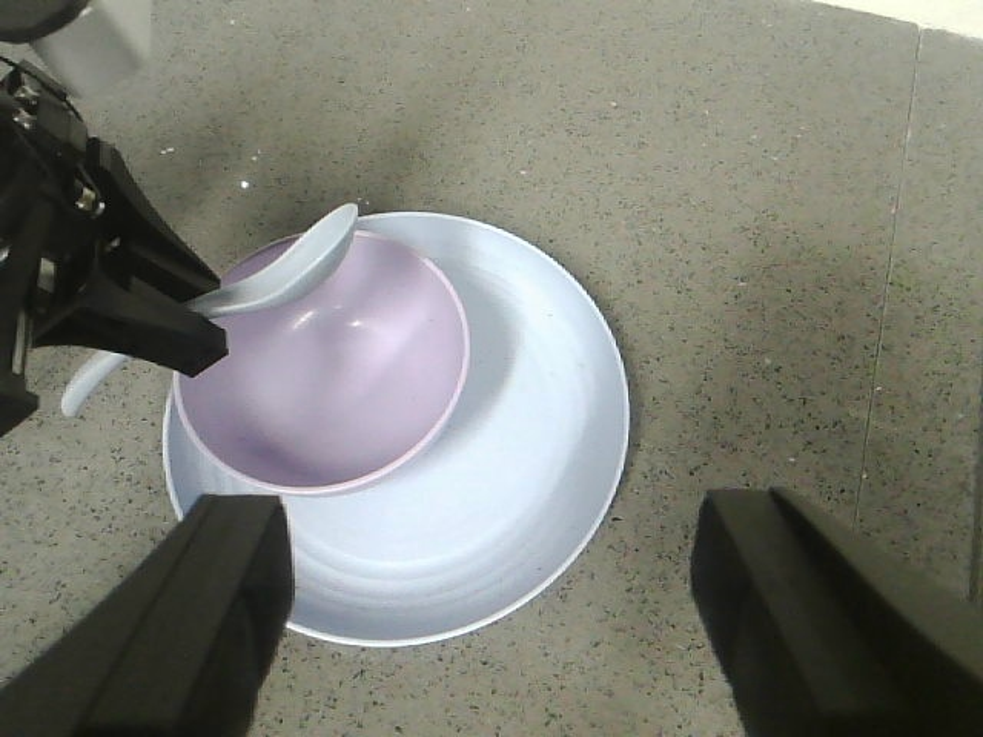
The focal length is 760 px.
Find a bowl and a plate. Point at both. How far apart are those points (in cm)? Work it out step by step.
Bowl: at (340, 383), depth ≈ 39.3 cm
Plate: at (424, 556), depth ≈ 36.1 cm
Offset across the image ≈ 9.3 cm
Depth offset = 39.3 - 36.1 = 3.2 cm
Total distance = sqrt(offset across the image^2 + depth offset^2) = sqrt(9.3^2 + 3.2^2) = 9.8 cm
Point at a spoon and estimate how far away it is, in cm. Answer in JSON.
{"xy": [315, 254], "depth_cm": 30.9}
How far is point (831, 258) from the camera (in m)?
0.451
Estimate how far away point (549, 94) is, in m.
0.514
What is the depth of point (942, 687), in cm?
7.0
